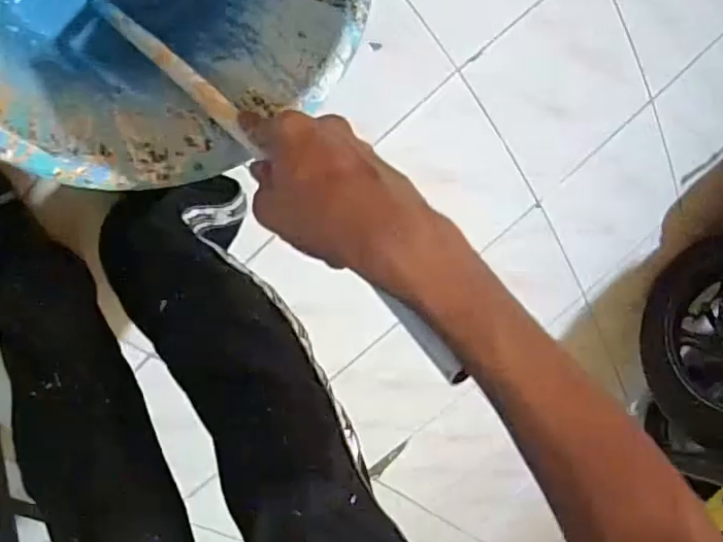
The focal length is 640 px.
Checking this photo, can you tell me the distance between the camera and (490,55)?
2.764ft

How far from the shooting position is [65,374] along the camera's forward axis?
18.59 inches

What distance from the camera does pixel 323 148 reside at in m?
0.305

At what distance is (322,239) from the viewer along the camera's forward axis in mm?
290

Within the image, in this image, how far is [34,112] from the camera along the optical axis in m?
0.407

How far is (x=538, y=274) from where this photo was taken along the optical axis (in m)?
1.151

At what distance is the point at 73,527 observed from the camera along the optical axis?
370 mm

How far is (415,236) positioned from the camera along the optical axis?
0.921ft
